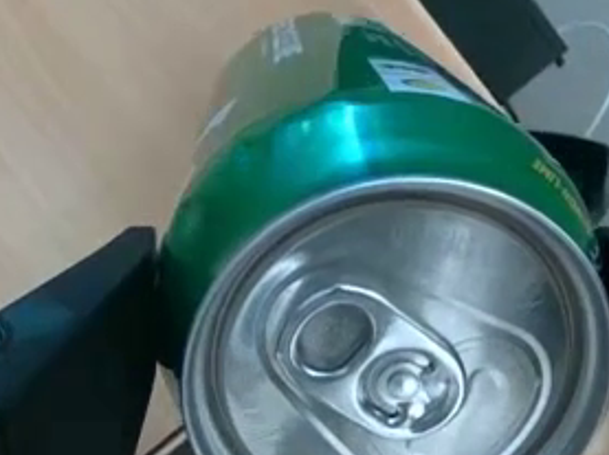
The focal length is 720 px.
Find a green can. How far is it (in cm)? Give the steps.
Position in the image: (385, 313)
Opposite edges: (159, 279), (599, 279)
Apparent span = 599 - 159 = 440 px
True span ≈ 5.6 cm
Depth = focal length * true span / apparent span = 720 * 5.6 / 440 = 9.2 cm
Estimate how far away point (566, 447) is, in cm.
9.4
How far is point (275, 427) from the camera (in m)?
0.09
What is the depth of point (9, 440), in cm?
6.1
